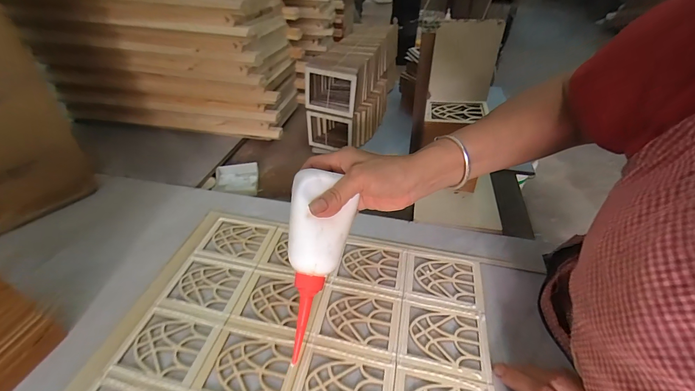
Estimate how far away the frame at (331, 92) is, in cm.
54.4
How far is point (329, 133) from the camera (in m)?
0.580
